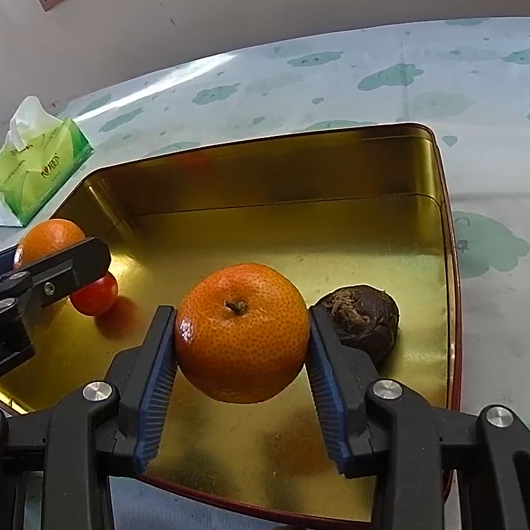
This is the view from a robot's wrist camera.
Q: to bring the tangerine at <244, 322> to the red tomato at <97, 296>, closer to camera or farther from camera?
A: farther
Q: To get the red tomato at <97, 296> over to the gold tin tray at <336, 208>, would it have to go right or left in the image?
A: right
Q: Which side of the image would the tangerine move toward on its way to the dark wrinkled fruit at <363, 314>, the left or the right?
A: right
